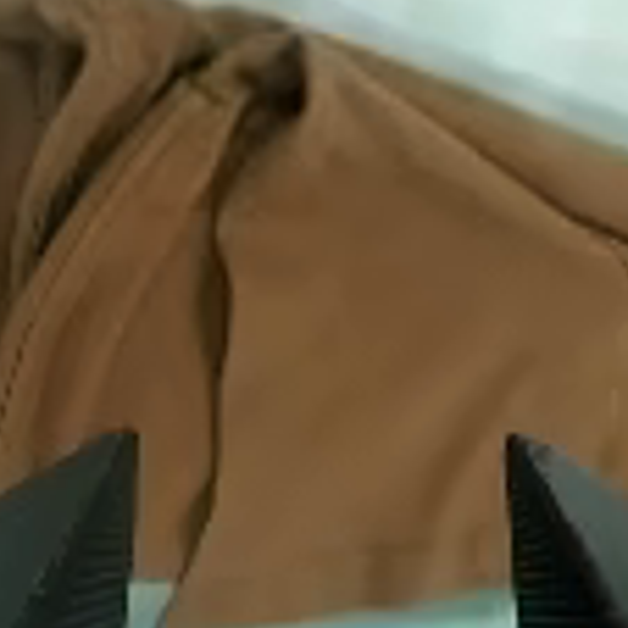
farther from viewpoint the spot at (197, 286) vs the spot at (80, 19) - The spot at (197, 286).
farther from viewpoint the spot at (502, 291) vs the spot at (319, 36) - The spot at (502, 291).
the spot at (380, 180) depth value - 0.406 m.
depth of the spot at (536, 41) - 0.432 m.
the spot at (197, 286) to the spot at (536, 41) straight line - 0.141 m.
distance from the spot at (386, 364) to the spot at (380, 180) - 0.061 m.
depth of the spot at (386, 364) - 0.428 m.
